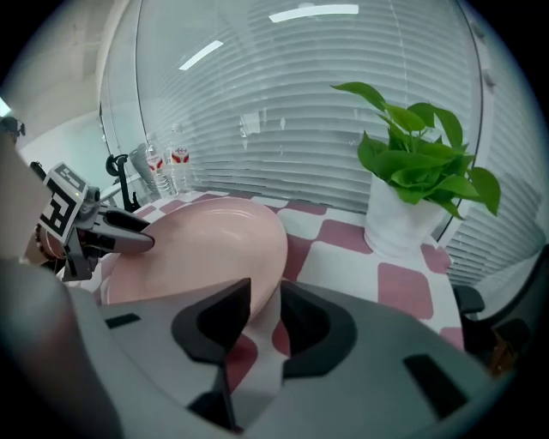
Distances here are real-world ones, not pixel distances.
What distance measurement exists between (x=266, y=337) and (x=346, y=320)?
0.08m

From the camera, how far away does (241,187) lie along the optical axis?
368 millimetres

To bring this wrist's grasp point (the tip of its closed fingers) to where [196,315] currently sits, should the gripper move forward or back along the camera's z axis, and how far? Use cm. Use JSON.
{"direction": "back", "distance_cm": 5.9}

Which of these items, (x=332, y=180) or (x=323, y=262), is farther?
(x=332, y=180)

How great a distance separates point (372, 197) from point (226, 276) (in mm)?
204

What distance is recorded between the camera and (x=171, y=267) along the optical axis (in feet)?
0.48

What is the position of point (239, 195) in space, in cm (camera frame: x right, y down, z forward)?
(-8.0, -6.4, 34.0)

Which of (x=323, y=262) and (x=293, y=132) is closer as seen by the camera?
(x=323, y=262)

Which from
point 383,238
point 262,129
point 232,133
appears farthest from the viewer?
point 232,133

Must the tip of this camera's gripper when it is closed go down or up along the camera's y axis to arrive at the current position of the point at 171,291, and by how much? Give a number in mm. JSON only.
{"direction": "down", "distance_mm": 39}

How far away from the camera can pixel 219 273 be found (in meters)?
0.14

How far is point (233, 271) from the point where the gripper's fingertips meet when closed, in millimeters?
54

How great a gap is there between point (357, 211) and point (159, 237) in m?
0.38

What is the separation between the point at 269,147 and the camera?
0.879ft

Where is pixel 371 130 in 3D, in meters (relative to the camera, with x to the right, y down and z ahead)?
(0.176, -0.152, 0.162)

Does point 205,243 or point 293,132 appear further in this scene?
point 293,132

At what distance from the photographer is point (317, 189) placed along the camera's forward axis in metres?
0.27

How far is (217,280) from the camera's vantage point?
13.9 centimetres

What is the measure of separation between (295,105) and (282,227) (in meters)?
0.23

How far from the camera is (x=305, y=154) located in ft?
0.80

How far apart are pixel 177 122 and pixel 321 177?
0.50m

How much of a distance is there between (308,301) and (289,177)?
26.7 cm

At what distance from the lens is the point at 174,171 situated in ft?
1.05

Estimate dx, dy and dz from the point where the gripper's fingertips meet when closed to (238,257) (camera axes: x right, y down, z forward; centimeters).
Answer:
(-3.2, -0.4, 4.9)

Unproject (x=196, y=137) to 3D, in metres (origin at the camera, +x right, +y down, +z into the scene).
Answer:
(-0.228, -0.256, 0.336)

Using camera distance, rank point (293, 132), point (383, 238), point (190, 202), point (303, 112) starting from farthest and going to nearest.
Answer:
1. point (190, 202)
2. point (293, 132)
3. point (303, 112)
4. point (383, 238)

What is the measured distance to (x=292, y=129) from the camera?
225 mm
